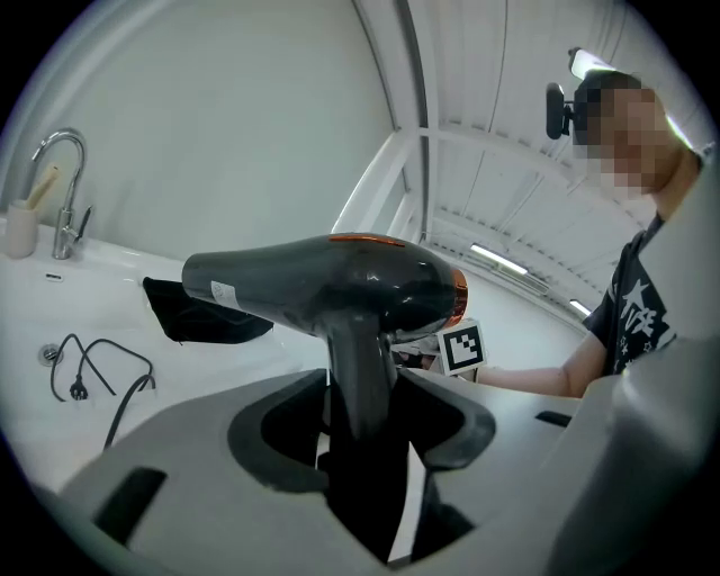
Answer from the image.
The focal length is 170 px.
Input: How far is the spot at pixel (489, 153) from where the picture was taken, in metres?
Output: roughly 1.310 m
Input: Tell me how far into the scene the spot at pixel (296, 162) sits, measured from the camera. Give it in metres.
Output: roughly 0.755 m
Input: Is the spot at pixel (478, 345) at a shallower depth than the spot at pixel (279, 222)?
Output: yes
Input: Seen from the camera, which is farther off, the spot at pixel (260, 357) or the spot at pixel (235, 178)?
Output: the spot at pixel (235, 178)
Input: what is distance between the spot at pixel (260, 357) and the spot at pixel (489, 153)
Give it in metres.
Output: roughly 2.528 m
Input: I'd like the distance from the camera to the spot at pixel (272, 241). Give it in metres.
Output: roughly 0.877 m
